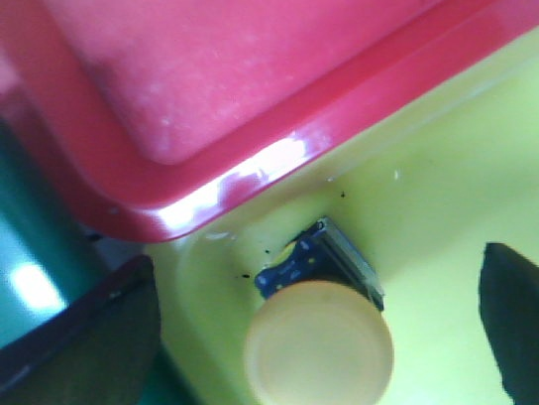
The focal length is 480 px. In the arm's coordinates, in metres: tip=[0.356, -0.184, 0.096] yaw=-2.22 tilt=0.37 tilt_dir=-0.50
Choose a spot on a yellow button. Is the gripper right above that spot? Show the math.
Yellow button: pixel (319, 339)
Where the gripper would land: (323, 285)
Gap right in the picture ≈ -0.002 m
Gap up in the picture ≈ -0.014 m
Picture right, in the arm's axes = (cos(yaw), sin(yaw)) = (cos(-2.22), sin(-2.22)) = (-0.605, -0.797)
Picture up, in the arm's axes = (-sin(yaw), cos(yaw)) = (0.797, -0.605)
Move = gap right · picture right + gap up · picture up = -0.002 · (-0.605, -0.797) + (-0.014) · (0.797, -0.605) = (-0.010, 0.010) m
Goal = tip + move = (0.356, -0.184) + (-0.010, 0.010) = (0.346, -0.174) m
Distance to move = √((-0.010)² + 0.010²) = 0.014 m
Lined up (within 0.02 m)? 0.014 < 0.02, so yes
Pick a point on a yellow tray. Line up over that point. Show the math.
Yellow tray: pixel (515, 178)
Where the gripper would land: (323, 285)
Gap right in the picture ≈ 0.072 m
Gap up in the picture ≈ 0.021 m
Picture right, in the arm's axes = (cos(yaw), sin(yaw)) = (cos(-2.22), sin(-2.22)) = (-0.605, -0.797)
Picture up, in the arm's axes = (-sin(yaw), cos(yaw)) = (0.797, -0.605)
Move = gap right · picture right + gap up · picture up = 0.072 · (-0.605, -0.797) + 0.021 · (0.797, -0.605) = (-0.027, -0.070) m
Goal = tip + move = (0.356, -0.184) + (-0.027, -0.070) = (0.329, -0.254) m
Distance to move = √((-0.027)² + (-0.070)²) = 0.075 m
Lined up already (within 0.02 m)? 0.075 ≥ 0.02, so no
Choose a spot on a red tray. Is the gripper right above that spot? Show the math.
Red tray: pixel (249, 39)
Where the gripper would land: (323, 285)
Gap right in the picture ≈ -0.029 m
Gap up in the picture ≈ 0.077 m
Picture right, in the arm's axes = (cos(yaw), sin(yaw)) = (cos(-2.22), sin(-2.22)) = (-0.605, -0.797)
Picture up, in the arm's axes = (-sin(yaw), cos(yaw)) = (0.797, -0.605)
Move = gap right · picture right + gap up · picture up = -0.029 · (-0.605, -0.797) + 0.077 · (0.797, -0.605) = (0.079, -0.023) m
Goal = tip + move = (0.356, -0.184) + (0.079, -0.023) = (0.435, -0.207) m
Distance to move = √(0.079² + (-0.023)²) = 0.082 m
Lined up (within 0.02 m)? 0.082 ≥ 0.02, so no
